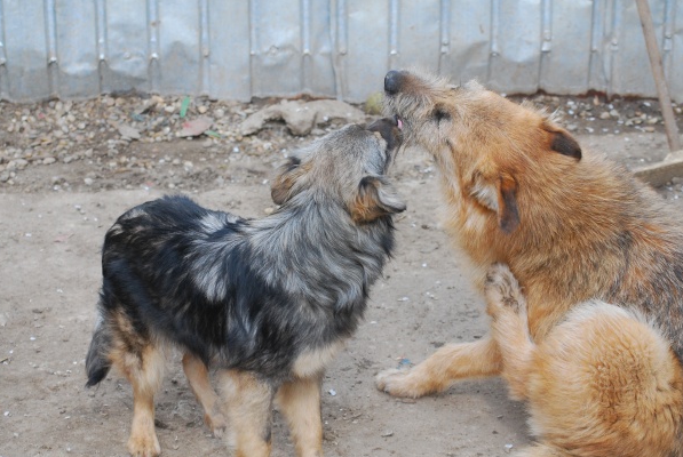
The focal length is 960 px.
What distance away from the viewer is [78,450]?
17.2 feet

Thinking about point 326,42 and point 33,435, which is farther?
point 326,42

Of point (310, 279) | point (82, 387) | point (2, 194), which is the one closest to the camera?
point (310, 279)

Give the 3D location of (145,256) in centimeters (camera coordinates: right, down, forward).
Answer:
(-104, 15, 515)

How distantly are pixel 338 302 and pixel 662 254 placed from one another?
1.73 m

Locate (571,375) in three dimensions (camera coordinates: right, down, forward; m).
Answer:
(1.14, 0.73, 4.75)

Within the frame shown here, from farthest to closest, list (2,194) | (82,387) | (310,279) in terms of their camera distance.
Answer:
(2,194) > (82,387) > (310,279)

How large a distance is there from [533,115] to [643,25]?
366 centimetres

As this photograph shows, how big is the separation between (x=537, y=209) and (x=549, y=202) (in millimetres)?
78

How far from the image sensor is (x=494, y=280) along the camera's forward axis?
524 centimetres

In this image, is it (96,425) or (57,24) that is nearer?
(96,425)

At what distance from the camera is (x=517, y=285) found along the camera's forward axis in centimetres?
522

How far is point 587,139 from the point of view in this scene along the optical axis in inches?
352

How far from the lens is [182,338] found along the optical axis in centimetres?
507

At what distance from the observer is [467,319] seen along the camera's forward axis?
6.65 meters

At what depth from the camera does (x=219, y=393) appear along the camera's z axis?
5368mm

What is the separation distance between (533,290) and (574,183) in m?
0.62

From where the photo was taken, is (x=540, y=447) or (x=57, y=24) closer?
(x=540, y=447)

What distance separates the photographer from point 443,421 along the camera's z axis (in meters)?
5.59

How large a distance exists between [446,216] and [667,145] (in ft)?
14.0

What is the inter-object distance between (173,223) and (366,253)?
113 cm

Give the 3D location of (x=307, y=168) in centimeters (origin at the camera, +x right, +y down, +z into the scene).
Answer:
(-17, -30, 486)

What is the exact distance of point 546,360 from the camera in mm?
4912
